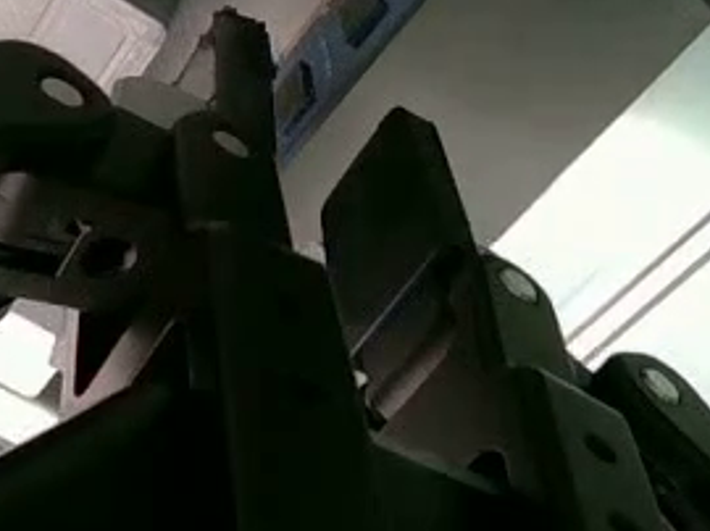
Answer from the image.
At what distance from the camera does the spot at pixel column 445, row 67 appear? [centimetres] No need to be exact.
17 cm
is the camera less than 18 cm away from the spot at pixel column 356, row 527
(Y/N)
Y
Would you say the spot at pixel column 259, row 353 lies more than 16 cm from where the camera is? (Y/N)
N
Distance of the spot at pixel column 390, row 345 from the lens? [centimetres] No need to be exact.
13 cm
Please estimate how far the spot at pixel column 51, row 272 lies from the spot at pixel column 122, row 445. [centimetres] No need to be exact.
3 cm
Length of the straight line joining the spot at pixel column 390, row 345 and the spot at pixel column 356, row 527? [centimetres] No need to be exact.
5 cm
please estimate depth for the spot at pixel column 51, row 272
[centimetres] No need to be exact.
11 cm
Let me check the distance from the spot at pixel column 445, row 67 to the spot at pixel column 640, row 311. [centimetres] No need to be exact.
7 cm
